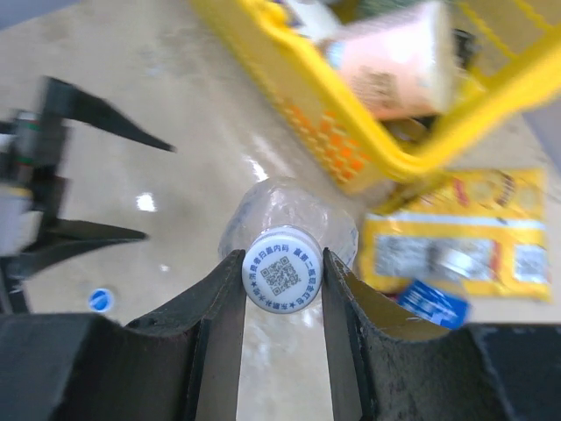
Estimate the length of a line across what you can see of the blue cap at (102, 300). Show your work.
True span ≈ 3.0 cm
Edge pixels: (88, 300), (114, 300)
Span in the image = 114 - 88 = 26 px
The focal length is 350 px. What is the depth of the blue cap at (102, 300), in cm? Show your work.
Distance from the camera = focal length * true span / span in the image = 350 * 3.0 / 26 = 40.4 cm
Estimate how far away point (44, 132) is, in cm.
22.3
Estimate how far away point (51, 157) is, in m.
0.23
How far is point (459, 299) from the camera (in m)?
0.35
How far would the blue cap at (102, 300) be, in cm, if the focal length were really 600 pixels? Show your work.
Distance from the camera = focal length * true span / span in the image = 600 * 3.0 / 26 = 69.2 cm
